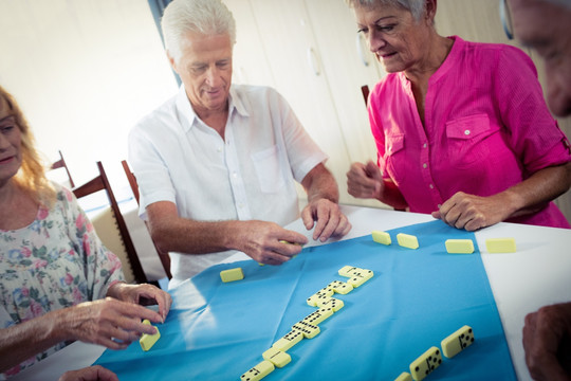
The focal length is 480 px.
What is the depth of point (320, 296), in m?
1.172
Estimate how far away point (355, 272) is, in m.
1.255
